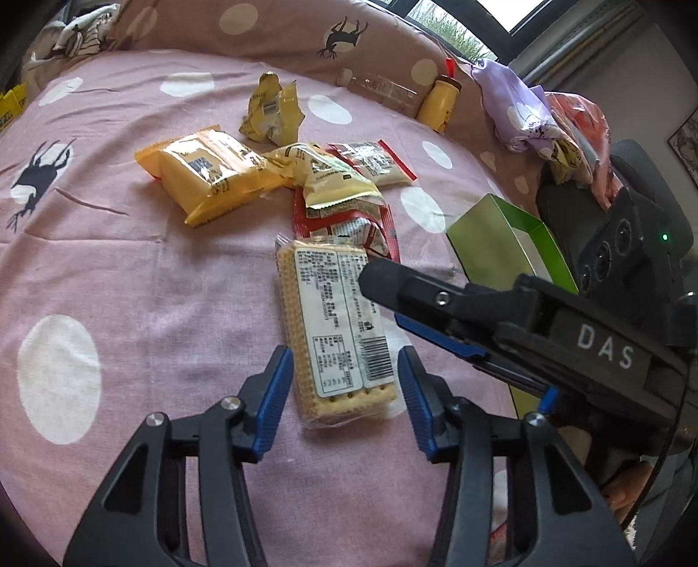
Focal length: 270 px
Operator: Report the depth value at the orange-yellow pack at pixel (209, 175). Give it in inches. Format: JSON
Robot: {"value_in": 5.5}
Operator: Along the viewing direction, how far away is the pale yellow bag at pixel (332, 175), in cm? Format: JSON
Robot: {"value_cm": 18.2}
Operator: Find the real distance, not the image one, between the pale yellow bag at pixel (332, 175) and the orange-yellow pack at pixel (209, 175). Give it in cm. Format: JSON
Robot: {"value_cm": 8.6}
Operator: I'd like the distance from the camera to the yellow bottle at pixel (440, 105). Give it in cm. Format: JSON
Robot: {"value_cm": 45.4}
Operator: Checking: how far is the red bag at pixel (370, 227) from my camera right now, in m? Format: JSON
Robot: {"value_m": 0.187}
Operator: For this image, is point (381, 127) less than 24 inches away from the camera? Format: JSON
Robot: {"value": true}
